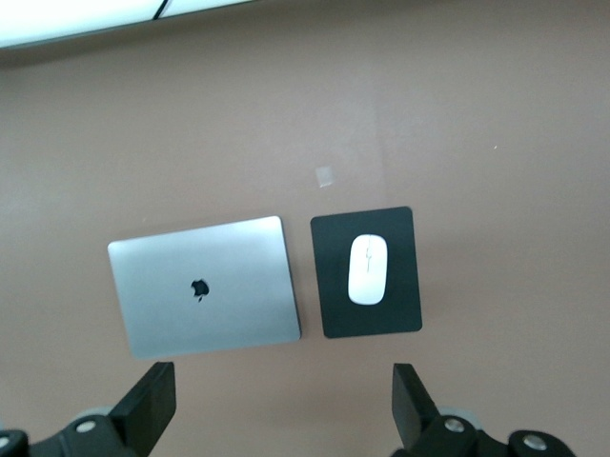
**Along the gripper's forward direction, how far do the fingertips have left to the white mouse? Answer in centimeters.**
41.5 centimetres.

